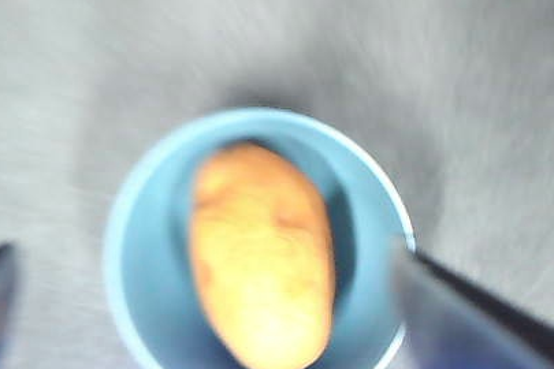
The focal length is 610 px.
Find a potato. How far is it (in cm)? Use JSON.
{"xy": [263, 258], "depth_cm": 23.5}
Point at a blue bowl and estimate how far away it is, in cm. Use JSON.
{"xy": [155, 319], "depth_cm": 26.0}
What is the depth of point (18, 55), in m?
0.317
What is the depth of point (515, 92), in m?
0.288
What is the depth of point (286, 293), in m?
0.234
